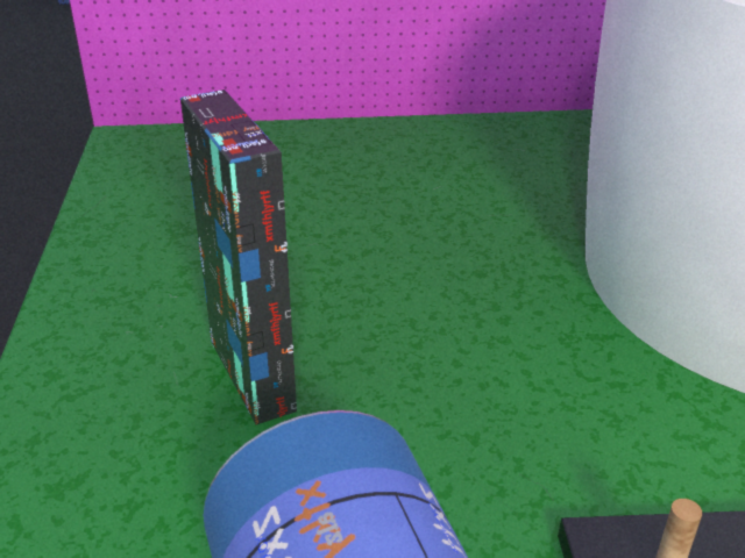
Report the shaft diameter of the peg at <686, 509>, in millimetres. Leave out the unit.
9

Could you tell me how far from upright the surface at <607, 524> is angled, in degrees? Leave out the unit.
90

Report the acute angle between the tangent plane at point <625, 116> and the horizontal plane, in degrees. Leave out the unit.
88

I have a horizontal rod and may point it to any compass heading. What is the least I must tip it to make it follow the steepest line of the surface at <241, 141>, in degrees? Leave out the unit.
0

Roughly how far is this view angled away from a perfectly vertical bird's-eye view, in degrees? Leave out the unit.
55

